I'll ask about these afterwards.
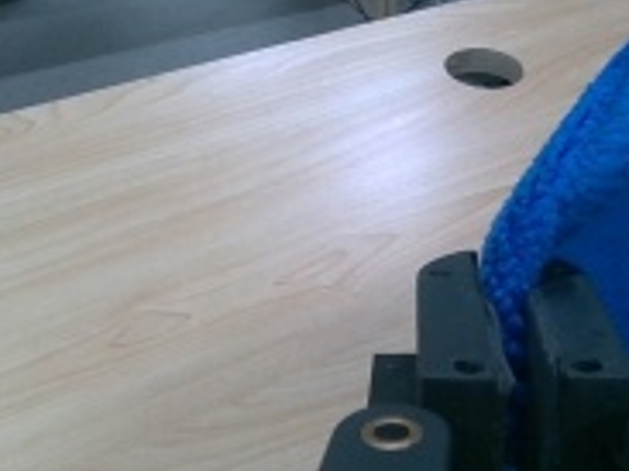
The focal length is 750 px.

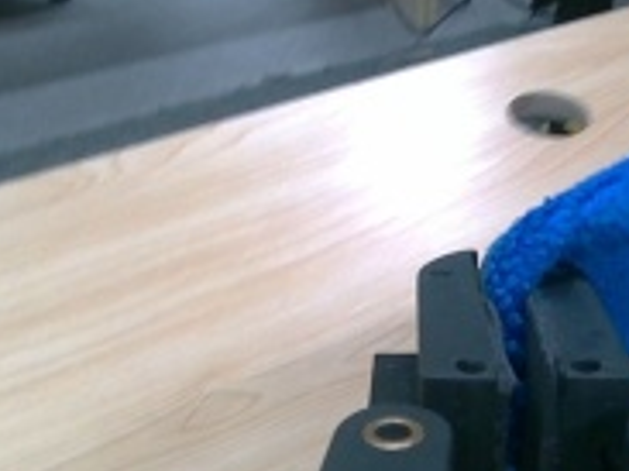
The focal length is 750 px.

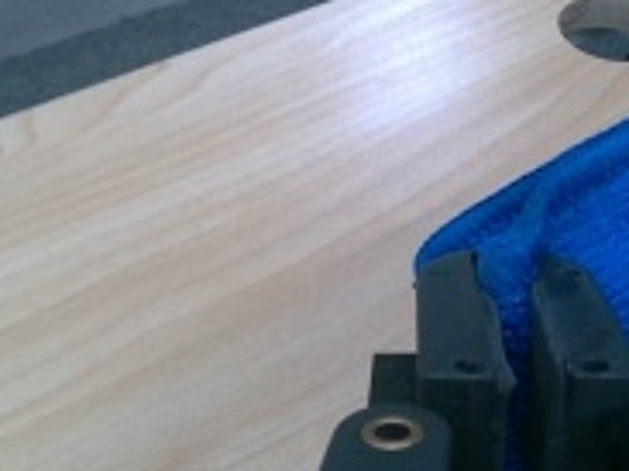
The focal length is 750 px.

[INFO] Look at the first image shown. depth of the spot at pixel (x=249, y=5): 71.6 inches
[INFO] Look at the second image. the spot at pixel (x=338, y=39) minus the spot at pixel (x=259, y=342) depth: 53.8 inches
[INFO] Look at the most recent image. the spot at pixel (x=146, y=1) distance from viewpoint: 54.3 inches
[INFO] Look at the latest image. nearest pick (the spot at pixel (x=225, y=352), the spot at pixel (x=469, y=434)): the spot at pixel (x=469, y=434)
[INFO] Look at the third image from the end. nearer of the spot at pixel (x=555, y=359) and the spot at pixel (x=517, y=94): the spot at pixel (x=555, y=359)
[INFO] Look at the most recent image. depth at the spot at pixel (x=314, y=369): 8.9 inches
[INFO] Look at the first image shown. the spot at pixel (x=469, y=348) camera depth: 3.2 inches
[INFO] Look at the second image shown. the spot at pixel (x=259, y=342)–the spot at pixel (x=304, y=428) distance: 1.9 inches
